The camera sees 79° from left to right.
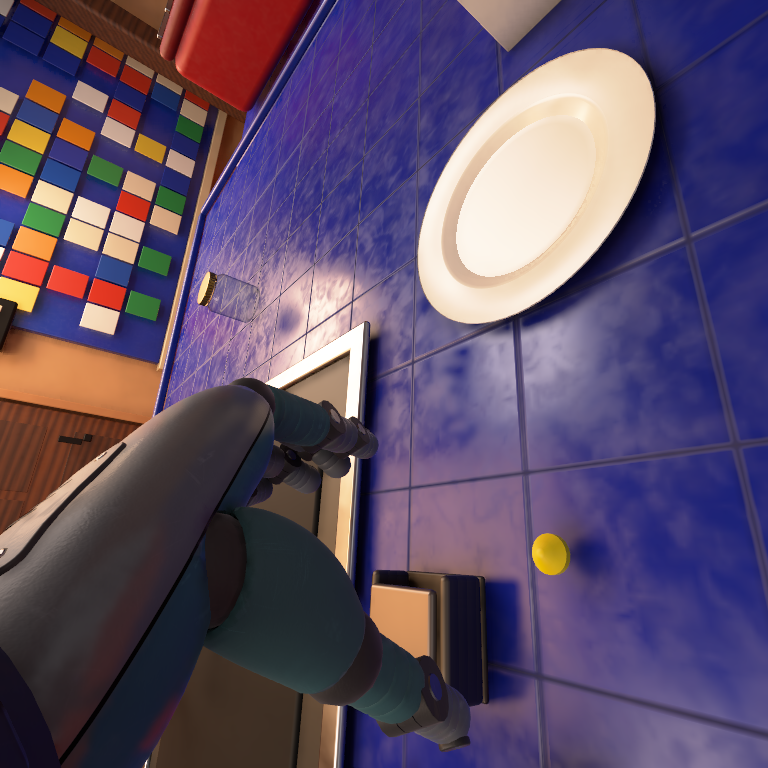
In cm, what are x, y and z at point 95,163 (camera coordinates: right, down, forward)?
(-222.1, -169.8, 354.3)

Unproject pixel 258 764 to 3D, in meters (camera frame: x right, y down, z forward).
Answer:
(-0.166, 0.504, 0.610)

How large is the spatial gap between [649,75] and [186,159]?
14.605ft

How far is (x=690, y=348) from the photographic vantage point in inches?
13.10

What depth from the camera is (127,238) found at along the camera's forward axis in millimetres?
3587

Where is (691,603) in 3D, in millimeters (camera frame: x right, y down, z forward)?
(197, 140, 294)

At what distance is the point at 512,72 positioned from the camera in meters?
0.58

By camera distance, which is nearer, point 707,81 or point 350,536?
point 707,81

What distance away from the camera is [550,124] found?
1.629 feet

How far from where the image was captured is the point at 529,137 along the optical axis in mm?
518

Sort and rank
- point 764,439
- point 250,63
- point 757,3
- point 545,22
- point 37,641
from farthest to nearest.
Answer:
1. point 250,63
2. point 545,22
3. point 757,3
4. point 764,439
5. point 37,641

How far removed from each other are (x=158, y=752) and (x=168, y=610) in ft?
3.78

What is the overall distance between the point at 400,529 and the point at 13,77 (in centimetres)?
463.3

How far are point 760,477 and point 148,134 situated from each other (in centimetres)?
479.5

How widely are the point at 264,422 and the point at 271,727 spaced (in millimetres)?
665

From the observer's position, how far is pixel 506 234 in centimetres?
50.8

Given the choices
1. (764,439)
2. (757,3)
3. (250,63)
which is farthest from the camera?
(250,63)

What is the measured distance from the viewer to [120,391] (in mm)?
3326

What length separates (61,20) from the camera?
3668 mm

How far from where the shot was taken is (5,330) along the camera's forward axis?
291.8cm

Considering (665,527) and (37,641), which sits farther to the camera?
(665,527)

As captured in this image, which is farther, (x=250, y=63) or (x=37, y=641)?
(x=250, y=63)

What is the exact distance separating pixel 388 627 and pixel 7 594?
0.41 m
